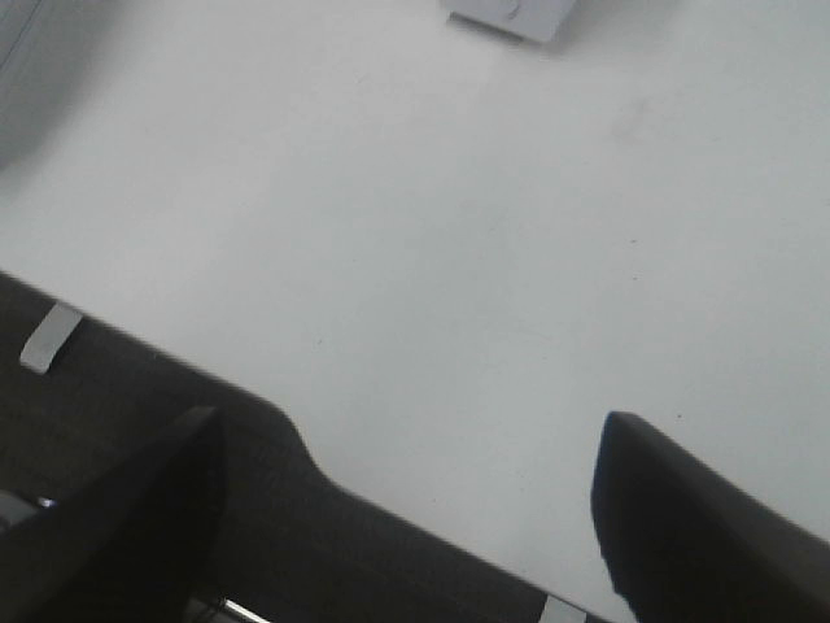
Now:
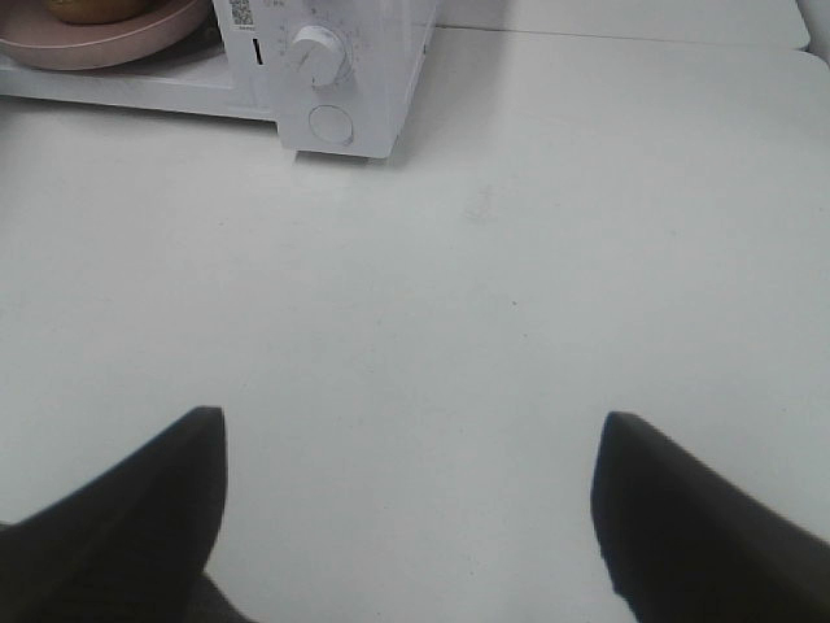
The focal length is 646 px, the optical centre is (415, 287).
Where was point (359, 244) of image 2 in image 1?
[493, 136]
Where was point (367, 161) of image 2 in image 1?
[522, 41]
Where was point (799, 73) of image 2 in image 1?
out of view
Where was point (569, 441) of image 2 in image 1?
[650, 396]
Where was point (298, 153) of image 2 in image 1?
[452, 16]
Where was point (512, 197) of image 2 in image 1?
[668, 119]
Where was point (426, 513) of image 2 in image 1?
[496, 424]
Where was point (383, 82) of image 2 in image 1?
out of view
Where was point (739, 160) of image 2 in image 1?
out of view
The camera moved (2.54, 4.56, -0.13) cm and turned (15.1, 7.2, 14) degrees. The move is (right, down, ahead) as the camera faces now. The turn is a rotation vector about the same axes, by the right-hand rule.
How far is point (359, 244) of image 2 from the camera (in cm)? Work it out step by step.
Same point in image 1: (493, 136)
Lens distortion: small
With the camera's turn undone = (493, 136) rotated by (-15.1, -7.2, -14) degrees = (394, 304)
Parallax in y = 304 - 244 = 60 px
Pixels from centre = 304 - 287 = 17 px
Depth = (focal length · move down - pixels from centre · move ahead) / parallax = (646 · 4.56 - 17 · (-0.13)) / 60 = (2945.76 - (-2.21)) / 60 = 2947.97 / 60 = 49.1 cm
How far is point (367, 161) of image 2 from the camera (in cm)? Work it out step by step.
Same point in image 1: (522, 41)
Lens distortion: small
With the camera's turn undone = (522, 41) rotated by (-15.1, -7.2, -14) degrees = (398, 214)
Parallax in y = 214 - 161 = 53 px
Pixels from centre = 214 - 287 = -73 px
Depth = (focal length · move down - pixels from centre · move ahead) / parallax = (646 · 4.56 - (-73) · (-0.13)) / 53 = (2945.76 - 9.49) / 53 = 2936.27 / 53 = 55.4 cm
